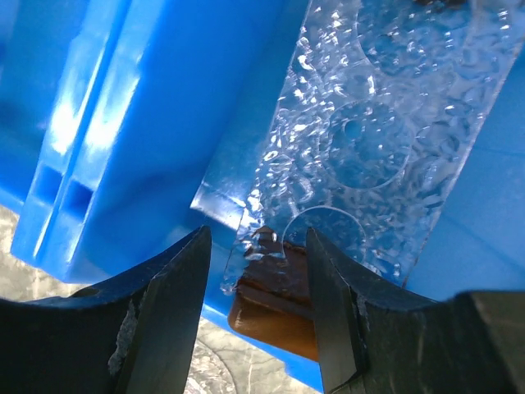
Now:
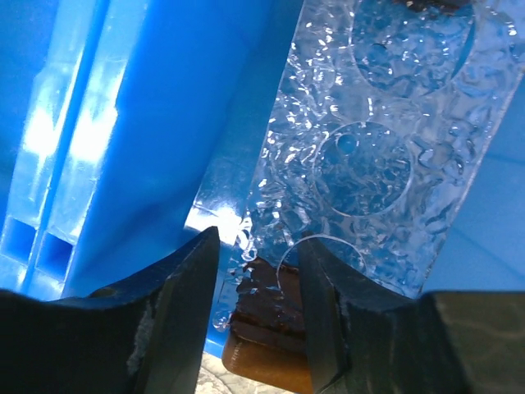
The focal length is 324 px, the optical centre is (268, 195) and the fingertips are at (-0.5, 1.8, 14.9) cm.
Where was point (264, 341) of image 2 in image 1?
[268, 303]
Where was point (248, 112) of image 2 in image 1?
[256, 98]
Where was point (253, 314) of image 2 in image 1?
[259, 280]
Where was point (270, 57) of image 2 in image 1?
[279, 48]
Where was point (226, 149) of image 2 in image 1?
[234, 134]
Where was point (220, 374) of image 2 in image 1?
[217, 350]
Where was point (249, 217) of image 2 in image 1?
[257, 188]
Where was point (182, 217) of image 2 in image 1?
[190, 194]
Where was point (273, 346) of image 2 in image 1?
[276, 308]
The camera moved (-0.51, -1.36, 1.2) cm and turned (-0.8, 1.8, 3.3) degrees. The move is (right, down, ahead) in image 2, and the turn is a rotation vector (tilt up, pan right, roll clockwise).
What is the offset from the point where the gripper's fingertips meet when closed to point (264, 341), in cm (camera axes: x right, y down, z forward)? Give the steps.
Same point in image 1: (268, 303)
Lens distortion: small
With the camera's turn undone = (268, 303) rotated by (0.8, -1.8, -3.3) degrees = (264, 298)
Shift in y = 298 - 341 = -43 px
Pixels from centre = 298 - 195 = 103 px
Depth = (focal length * move down - pixels from centre * move ahead) / shift = (324 * (-1.36) - 103 * 1.2) / (-43) = (-440.64 - 123.6) / (-43) = -564.24 / (-43) = 13.1 cm
Right of the camera = (x - centre x) * depth / focal length = (264 - 268) * 13.1 / 324 = -0.2 cm
Down from the camera = (y - centre y) * depth / focal length = (341 - 195) * 13.1 / 324 = 5.9 cm
Offset = (right, down, depth) - fingertips = (-0.2, 5.9, 13.1) - (-0.5, 1.8, 14.9) = (0.3, 4.1, -1.8) cm
Between the fingers? maybe
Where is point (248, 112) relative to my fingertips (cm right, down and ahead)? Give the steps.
Same point in image 1: (256, 98)
Lens distortion: small
With the camera's turn undone = (256, 98) rotated by (0.8, -1.8, -3.3) degrees = (240, 94)
Shift in y = 94 - 112 = -18 px
Pixels from centre = 94 - 195 = -101 px
Depth = (focal length * move down - pixels from centre * move ahead) / shift = (324 * (-1.36) - (-101) * 1.2) / (-18) = (-440.64 - (-121.2)) / (-18) = -319.44 / (-18) = 17.7 cm
Right of the camera = (x - centre x) * depth / focal length = (248 - 268) * 17.7 / 324 = -1.1 cm
Down from the camera = (y - centre y) * depth / focal length = (112 - 195) * 17.7 / 324 = -4.5 cm
Offset = (right, down, depth) - fingertips = (-1.1, -4.5, 17.7) - (-0.5, 1.8, 14.9) = (-0.6, -6.3, 2.8) cm
Between the fingers? no
